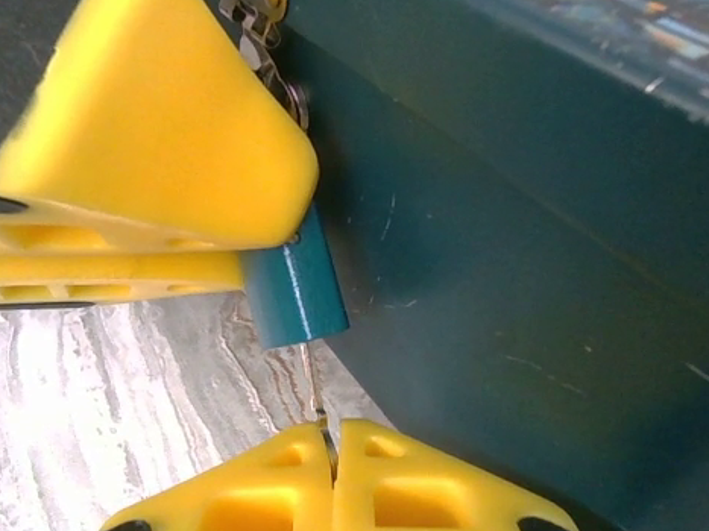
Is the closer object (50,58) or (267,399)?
(50,58)

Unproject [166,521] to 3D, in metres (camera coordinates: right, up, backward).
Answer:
(-0.021, -0.028, -0.066)

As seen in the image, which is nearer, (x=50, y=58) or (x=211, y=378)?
(x=50, y=58)

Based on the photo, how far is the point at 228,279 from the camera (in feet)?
0.337

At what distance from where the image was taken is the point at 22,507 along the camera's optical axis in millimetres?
149

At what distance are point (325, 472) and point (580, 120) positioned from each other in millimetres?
51

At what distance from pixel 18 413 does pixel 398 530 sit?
0.142 metres

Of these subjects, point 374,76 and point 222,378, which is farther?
point 222,378

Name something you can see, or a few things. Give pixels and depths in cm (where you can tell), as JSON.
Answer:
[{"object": "box", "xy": [567, 169]}, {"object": "padlock", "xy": [296, 298], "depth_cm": 9.2}, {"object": "thin silver key", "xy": [316, 395]}]

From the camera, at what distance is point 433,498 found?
7.5 cm

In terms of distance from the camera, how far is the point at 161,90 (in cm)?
6.0

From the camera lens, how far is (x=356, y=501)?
7.0cm

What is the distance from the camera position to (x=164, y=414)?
15.7 centimetres

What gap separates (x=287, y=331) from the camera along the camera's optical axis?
92 mm

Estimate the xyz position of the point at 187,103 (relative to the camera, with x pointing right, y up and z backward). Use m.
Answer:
(-0.018, 0.018, -0.063)

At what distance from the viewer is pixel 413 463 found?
0.079 metres

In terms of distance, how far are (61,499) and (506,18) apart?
15.1 cm
